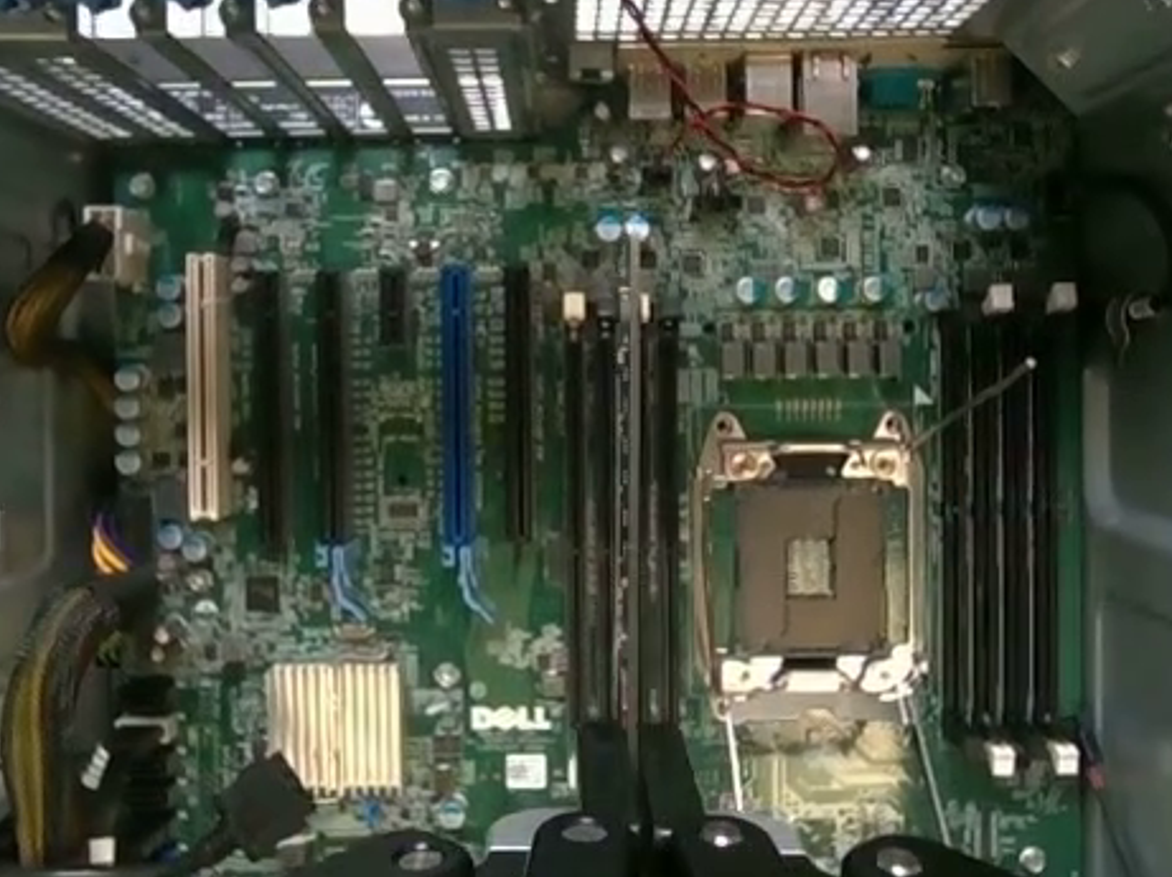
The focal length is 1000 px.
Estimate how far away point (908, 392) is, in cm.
33.4
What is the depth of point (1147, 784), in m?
0.299
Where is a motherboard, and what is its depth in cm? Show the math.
Position in the image: (514, 441)
Edges: (131, 503), (1076, 477)
Size in the image = sqrt((1076 - 131)^2 + (503 - 477)^2) = 945 px
Real size: about 31.3 cm
Depth = focal length * real size / size in the image = 1000 * 31.3 / 945 = 33.1 cm
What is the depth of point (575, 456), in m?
0.332
